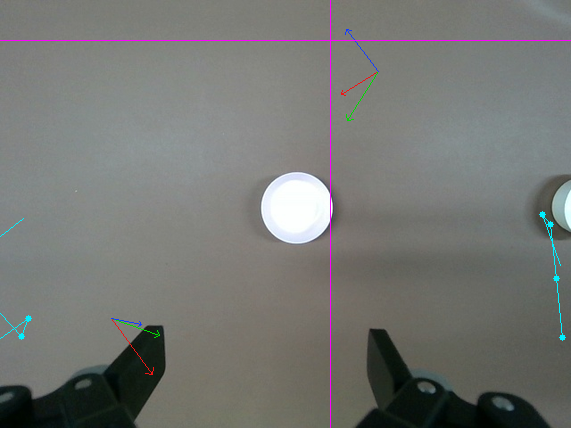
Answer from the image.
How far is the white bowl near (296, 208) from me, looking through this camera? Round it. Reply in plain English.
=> 0.62 metres or so.
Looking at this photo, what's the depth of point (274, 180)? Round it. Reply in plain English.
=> Close to 0.60 metres.
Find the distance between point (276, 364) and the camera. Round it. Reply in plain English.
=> Maybe 0.65 metres.
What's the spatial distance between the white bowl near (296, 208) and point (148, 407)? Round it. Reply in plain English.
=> Straight line: 0.48 metres.
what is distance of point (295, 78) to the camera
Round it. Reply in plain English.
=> Depth: 0.59 metres.
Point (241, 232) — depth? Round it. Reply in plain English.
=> Estimated at 0.62 metres.
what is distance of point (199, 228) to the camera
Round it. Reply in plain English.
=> Close to 0.62 metres.
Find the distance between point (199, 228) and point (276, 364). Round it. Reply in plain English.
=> That's roughly 0.29 metres.
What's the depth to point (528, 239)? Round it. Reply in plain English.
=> That's 0.63 metres.
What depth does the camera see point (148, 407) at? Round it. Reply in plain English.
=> I'd say 0.66 metres.
